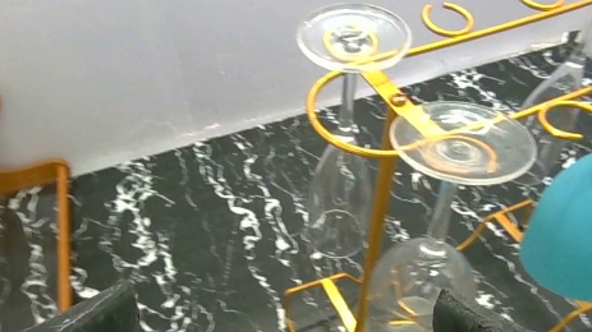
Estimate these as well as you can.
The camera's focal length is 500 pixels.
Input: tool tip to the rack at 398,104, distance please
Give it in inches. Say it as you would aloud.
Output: Seven inches.
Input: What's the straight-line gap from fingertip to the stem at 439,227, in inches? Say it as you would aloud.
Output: Seven inches.
